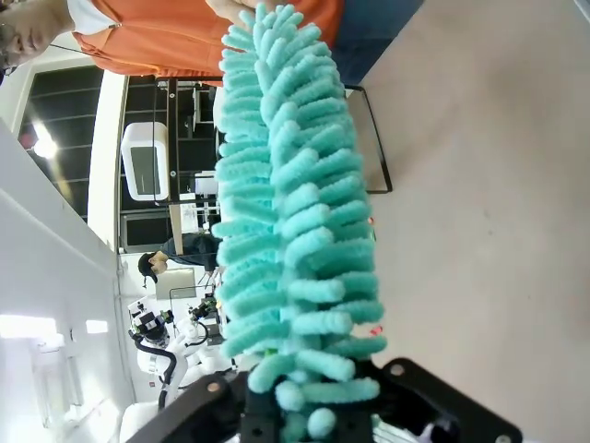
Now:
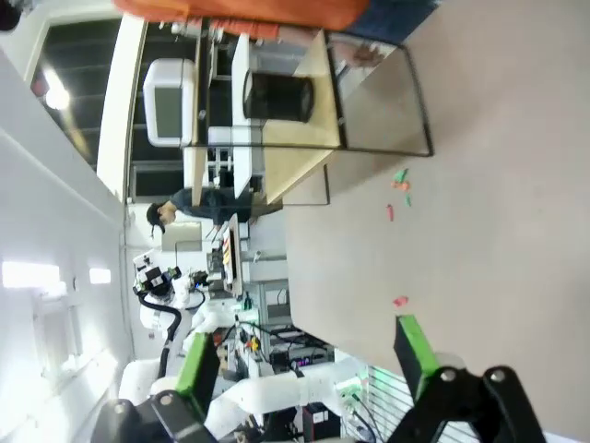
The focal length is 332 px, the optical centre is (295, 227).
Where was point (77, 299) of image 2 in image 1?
[75, 350]
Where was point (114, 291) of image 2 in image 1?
[112, 340]
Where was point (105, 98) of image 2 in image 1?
[92, 148]
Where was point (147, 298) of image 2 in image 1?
[143, 342]
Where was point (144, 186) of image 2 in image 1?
[135, 236]
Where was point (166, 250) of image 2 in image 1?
[161, 298]
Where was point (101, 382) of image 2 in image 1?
[105, 431]
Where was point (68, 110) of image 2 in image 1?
[55, 160]
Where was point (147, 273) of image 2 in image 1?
[141, 318]
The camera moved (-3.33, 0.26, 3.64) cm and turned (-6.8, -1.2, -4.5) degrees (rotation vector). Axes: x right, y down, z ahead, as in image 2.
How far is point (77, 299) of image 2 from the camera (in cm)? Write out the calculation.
Match in image 1: (75, 350)
Lens distortion: too large to triangulate
Depth ≈ 310.8 cm
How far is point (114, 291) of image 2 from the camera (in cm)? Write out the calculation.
Match in image 1: (112, 340)
Lens distortion: too large to triangulate
Depth ≈ 460.7 cm
